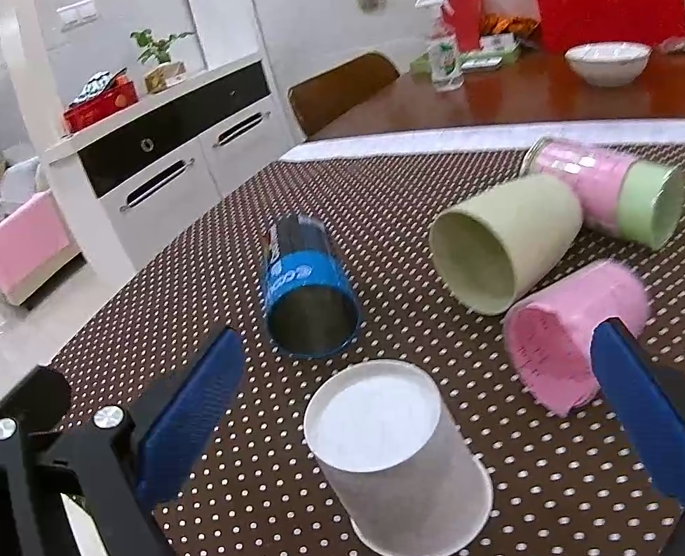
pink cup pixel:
(x=577, y=335)
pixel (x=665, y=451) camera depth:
2.5 inches
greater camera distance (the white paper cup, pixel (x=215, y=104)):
pixel (x=215, y=104)
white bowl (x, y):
(x=607, y=62)
